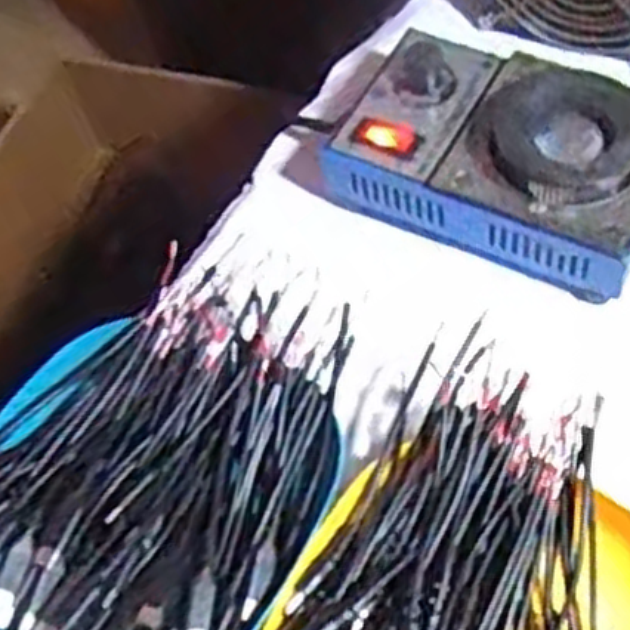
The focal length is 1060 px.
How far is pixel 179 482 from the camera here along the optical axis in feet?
1.369

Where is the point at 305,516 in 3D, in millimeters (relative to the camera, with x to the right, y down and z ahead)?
(-3, 77, 408)

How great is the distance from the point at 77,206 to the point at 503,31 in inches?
26.06

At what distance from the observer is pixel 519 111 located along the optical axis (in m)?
0.467

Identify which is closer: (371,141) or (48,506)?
(48,506)

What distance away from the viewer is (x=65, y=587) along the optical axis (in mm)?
400

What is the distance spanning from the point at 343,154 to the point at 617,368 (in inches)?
6.14

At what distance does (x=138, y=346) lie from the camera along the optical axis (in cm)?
44.7

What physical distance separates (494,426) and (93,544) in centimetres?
15.6

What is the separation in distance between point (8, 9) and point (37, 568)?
3.642 feet

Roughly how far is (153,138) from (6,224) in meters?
0.195

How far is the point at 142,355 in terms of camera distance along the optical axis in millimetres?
443

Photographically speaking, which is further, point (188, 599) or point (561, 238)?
point (561, 238)

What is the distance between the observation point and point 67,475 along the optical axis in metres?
0.420

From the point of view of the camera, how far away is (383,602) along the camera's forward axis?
371 millimetres

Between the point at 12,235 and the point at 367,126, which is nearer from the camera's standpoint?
the point at 367,126

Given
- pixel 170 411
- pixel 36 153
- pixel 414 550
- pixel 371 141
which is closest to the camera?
pixel 414 550

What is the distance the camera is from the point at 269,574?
0.400 metres

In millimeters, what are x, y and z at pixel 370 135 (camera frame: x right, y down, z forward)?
(25, -82, 480)

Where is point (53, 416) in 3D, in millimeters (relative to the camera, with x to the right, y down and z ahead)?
(-104, 40, 441)

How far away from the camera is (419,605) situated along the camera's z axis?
0.367 m

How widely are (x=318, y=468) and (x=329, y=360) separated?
1.72 inches

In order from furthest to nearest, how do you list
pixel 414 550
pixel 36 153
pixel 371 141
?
pixel 36 153
pixel 371 141
pixel 414 550
